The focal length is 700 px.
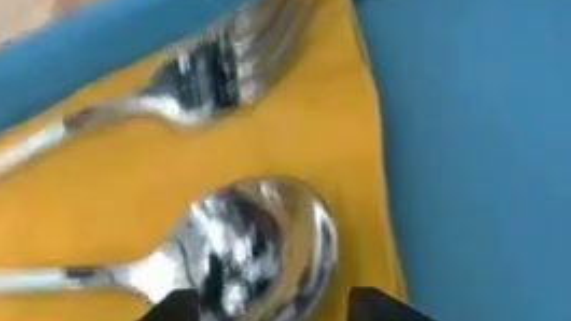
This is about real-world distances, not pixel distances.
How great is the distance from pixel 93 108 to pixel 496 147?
11.4 cm

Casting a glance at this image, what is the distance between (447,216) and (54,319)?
0.370ft

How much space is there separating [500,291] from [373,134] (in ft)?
0.137

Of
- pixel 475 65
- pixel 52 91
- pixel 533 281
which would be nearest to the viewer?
pixel 533 281

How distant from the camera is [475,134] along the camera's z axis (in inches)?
6.24

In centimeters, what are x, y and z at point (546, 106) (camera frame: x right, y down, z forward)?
(5.4, -1.1, 15.3)

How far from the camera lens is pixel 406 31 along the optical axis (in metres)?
0.175

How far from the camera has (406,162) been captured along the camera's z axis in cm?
16.4

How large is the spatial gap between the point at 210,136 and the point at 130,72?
0.124 feet

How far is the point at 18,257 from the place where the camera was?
0.678ft

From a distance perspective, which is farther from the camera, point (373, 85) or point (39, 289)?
point (39, 289)

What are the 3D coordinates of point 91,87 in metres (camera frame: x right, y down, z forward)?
(-0.059, -0.022, 0.209)

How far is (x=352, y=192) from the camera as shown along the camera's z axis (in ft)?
0.508

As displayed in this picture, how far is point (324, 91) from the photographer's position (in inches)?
6.55

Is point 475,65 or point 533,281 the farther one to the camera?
point 475,65

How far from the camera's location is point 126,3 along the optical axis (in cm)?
19.7

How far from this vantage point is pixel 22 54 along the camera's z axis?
214 millimetres

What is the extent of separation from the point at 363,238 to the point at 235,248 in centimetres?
2.8

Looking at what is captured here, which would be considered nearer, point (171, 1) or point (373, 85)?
point (373, 85)

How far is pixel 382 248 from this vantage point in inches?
5.83

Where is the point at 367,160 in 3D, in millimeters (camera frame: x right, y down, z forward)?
(17, 0, 155)

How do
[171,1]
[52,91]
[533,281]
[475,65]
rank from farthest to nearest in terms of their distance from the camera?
1. [52,91]
2. [171,1]
3. [475,65]
4. [533,281]

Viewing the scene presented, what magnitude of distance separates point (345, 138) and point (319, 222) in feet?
0.074
